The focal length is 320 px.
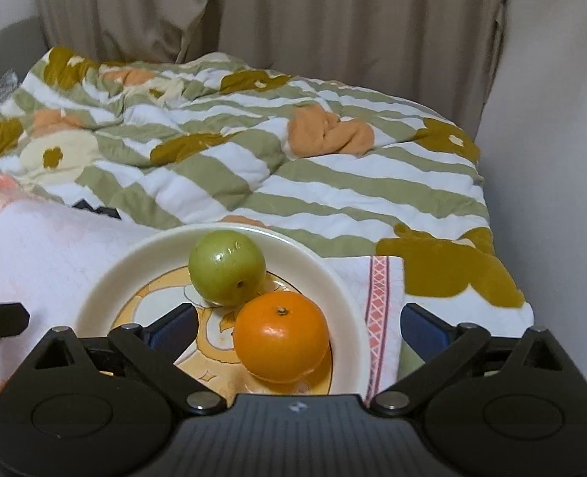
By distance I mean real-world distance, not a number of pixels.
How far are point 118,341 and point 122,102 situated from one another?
989 millimetres

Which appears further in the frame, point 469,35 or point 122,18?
point 122,18

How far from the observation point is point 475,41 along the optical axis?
87.5 cm

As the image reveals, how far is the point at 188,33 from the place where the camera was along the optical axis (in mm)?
1020

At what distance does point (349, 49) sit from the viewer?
42.07 inches

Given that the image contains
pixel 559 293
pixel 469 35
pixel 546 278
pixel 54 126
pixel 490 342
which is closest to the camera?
pixel 490 342

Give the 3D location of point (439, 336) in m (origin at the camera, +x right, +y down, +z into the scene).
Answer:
(0.050, 0.034, 0.099)

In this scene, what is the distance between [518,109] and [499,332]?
74.5cm

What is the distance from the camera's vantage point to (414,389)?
0.062 metres

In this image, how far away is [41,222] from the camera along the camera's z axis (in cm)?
28.3

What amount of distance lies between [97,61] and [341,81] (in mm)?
1164

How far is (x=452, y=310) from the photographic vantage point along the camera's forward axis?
13.69 inches

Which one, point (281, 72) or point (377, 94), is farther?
point (281, 72)

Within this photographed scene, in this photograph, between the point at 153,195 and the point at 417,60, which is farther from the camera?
the point at 417,60

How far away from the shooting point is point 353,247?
0.458m

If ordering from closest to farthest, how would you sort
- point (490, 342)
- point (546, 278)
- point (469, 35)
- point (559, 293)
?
point (490, 342) < point (559, 293) < point (546, 278) < point (469, 35)

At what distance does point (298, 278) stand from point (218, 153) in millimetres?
456

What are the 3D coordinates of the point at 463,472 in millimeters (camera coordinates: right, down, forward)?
(27, 38, 36)

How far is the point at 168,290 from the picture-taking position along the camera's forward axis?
23.8 centimetres

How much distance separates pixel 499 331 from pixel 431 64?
1.100 metres

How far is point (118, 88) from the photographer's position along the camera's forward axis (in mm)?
872

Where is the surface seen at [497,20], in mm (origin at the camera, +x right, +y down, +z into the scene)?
(672, -718, 719)

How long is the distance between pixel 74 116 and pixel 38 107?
0.807ft
